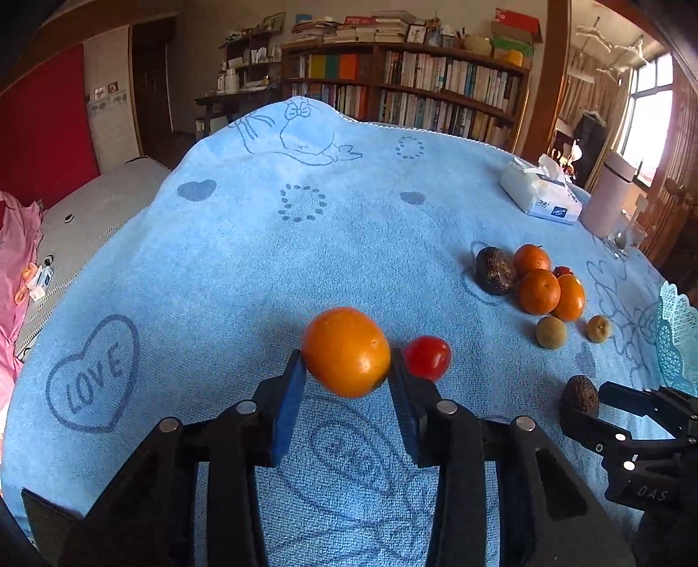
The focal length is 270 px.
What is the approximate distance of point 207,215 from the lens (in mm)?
184

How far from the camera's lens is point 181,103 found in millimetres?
2601

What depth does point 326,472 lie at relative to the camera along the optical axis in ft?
0.358

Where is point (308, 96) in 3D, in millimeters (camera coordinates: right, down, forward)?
(-272, -1365, 1547)

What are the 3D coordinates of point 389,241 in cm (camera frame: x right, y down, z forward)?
(3.8, -4.1, 23.2)

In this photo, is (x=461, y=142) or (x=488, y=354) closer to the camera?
(x=488, y=354)

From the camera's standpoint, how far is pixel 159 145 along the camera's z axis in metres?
2.794

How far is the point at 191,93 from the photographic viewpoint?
2347 mm

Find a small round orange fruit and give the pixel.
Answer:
[347, 351]

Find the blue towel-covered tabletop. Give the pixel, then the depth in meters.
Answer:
[244,244], 0.194 meters

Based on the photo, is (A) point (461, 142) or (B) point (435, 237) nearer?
(B) point (435, 237)

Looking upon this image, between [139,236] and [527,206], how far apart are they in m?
0.436

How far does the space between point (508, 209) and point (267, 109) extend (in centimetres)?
33.7

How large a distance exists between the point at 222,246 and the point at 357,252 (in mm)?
106

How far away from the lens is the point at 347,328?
0.345 feet

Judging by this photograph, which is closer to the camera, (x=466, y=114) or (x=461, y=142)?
(x=461, y=142)

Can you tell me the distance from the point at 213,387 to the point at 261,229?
13.5 centimetres

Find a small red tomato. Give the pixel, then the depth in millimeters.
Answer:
[428,358], 134 millimeters

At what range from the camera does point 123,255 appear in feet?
0.460

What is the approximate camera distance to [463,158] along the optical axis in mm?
387
